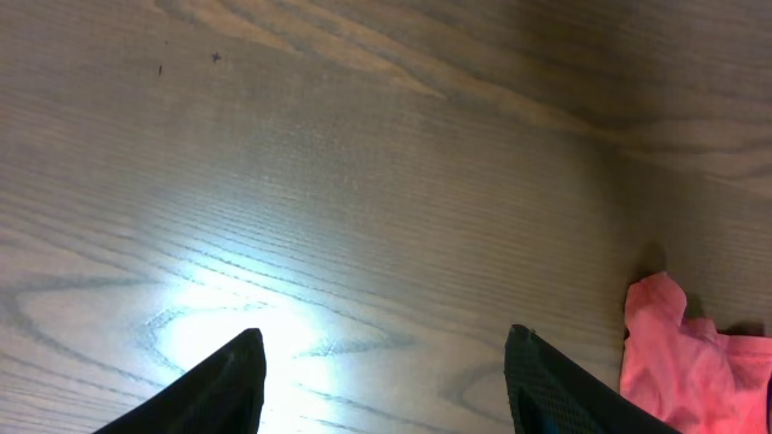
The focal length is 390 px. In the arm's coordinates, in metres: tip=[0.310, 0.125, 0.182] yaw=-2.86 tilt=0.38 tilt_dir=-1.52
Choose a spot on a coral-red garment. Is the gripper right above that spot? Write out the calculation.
Coral-red garment: at (695, 369)
Going straight down, the gripper lands at: (359, 246)
Error right in the picture ≈ 0.245 m
Error up in the picture ≈ -0.088 m
Picture right, in the arm's axes = (cos(yaw), sin(yaw)) = (cos(-2.86), sin(-2.86)) = (-0.961, -0.278)
Picture up, in the arm's axes = (-sin(yaw), cos(yaw)) = (0.278, -0.961)
Move = error right × picture right + error up × picture up = 0.245 × (-0.961, -0.278) + (-0.088) × (0.278, -0.961) = (-0.260, 0.016) m
Goal = tip + move = (0.310, 0.125) + (-0.260, 0.016) = (0.050, 0.141) m
Distance to move = √((-0.260)² + 0.016²) = 0.260 m
Lined up (within 0.02 m)? 0.260 ≥ 0.02, so no
